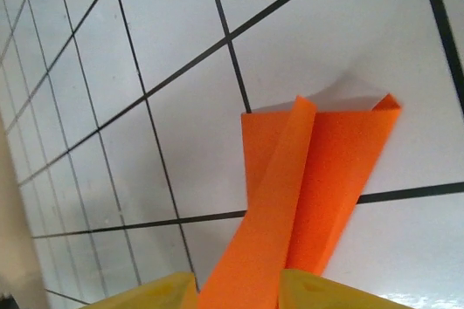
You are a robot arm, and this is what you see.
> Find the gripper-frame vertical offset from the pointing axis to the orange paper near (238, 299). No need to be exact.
Go 89 mm down.
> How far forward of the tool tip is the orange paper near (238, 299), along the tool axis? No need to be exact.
Estimated 76 mm.
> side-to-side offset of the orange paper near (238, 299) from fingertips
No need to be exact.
For the orange paper near (238, 299): 3 mm right.
